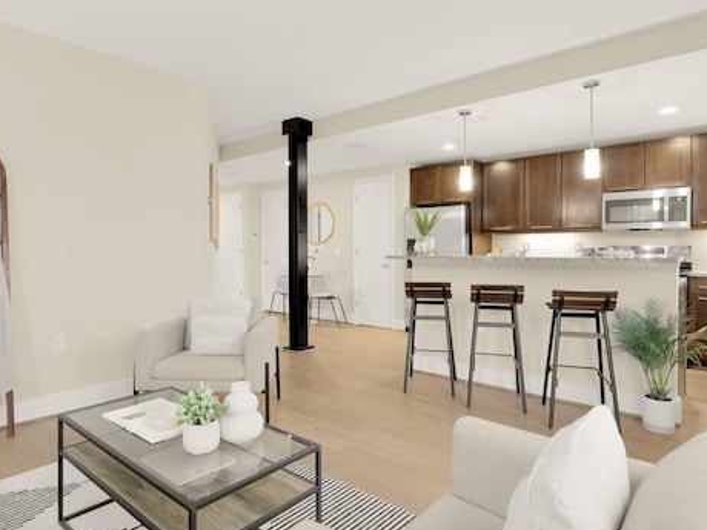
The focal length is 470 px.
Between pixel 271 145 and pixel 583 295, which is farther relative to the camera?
pixel 271 145

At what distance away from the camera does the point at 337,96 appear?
167 inches

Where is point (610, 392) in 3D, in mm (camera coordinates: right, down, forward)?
(1734, 861, 3295)

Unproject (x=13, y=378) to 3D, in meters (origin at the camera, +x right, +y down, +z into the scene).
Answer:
(-2.07, 0.69, 2.77)

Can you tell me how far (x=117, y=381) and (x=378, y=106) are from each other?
3.27 m

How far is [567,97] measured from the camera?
12.4ft

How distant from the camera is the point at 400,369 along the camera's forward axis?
445 centimetres

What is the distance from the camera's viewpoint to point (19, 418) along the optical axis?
2930 mm

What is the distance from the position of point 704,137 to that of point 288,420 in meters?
4.83

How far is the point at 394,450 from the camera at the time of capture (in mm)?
2686

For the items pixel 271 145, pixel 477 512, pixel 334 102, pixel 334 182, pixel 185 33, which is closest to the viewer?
pixel 477 512

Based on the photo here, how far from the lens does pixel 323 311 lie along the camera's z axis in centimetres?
739

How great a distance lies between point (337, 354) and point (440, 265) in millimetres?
1546

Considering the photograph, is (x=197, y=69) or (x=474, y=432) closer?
(x=474, y=432)

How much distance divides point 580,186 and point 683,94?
1.77 m

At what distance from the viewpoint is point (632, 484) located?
1.15m

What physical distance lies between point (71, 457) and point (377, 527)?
4.09 ft

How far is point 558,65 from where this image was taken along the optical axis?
3.44 meters

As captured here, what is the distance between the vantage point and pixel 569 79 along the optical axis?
3.39 metres

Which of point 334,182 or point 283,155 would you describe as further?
point 334,182

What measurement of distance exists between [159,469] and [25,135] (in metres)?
2.56

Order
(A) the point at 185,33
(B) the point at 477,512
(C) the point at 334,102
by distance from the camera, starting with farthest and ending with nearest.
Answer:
(C) the point at 334,102 > (A) the point at 185,33 > (B) the point at 477,512

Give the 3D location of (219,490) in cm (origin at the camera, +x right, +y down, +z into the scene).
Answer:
(-40, 67, 139)
